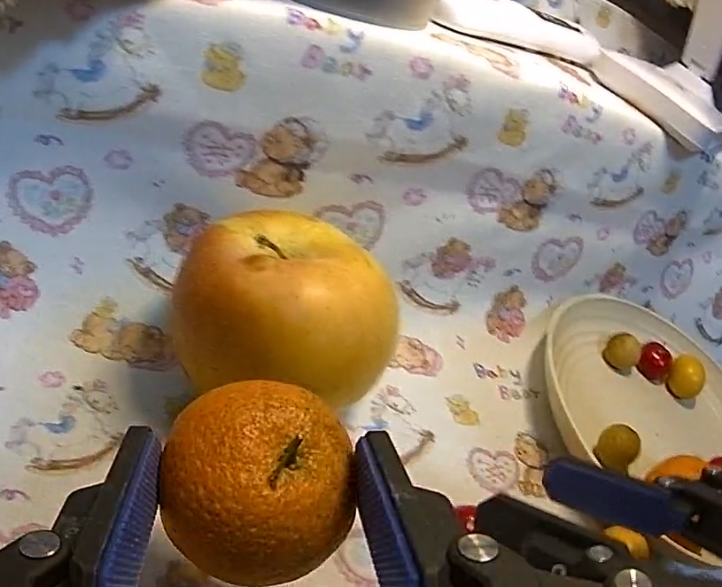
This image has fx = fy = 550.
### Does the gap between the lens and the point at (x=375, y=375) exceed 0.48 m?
Nope.

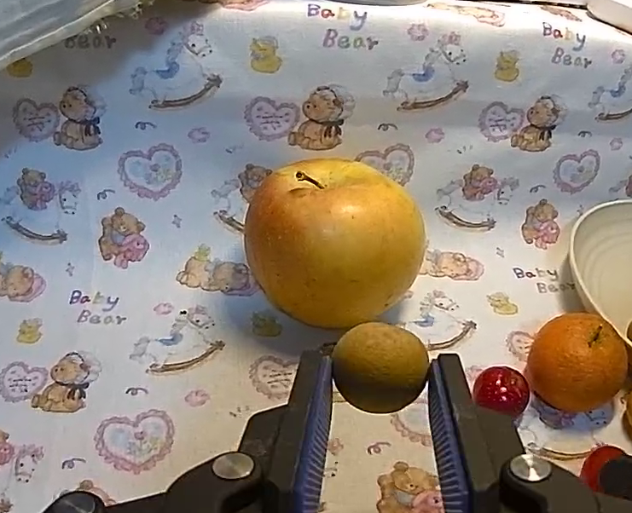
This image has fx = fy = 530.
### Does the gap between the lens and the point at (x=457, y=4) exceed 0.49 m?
Nope.

